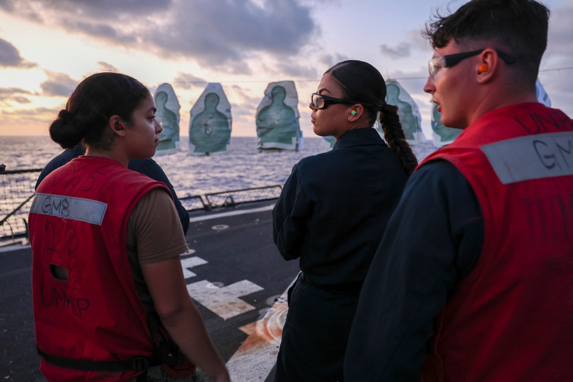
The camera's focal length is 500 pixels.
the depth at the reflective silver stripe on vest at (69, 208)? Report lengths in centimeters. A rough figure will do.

I'd say 130 centimeters.

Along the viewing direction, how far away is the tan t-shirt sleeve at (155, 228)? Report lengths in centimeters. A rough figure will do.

The tan t-shirt sleeve at (155, 228) sits about 126 centimeters away.

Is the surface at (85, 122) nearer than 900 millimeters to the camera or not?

nope

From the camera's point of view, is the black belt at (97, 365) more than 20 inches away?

yep

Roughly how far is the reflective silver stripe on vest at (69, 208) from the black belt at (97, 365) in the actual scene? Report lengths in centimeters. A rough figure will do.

They're about 41 centimeters apart.

